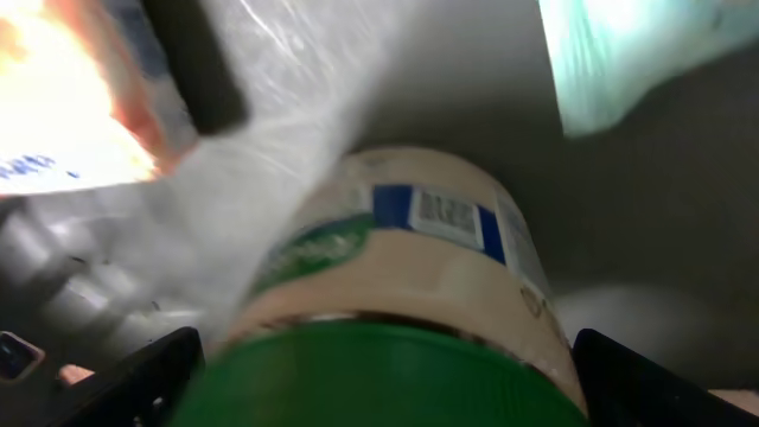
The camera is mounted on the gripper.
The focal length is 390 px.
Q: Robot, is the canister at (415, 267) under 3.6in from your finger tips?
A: Yes
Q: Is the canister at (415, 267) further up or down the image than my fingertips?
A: Up
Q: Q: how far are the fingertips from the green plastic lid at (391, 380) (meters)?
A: 0.049
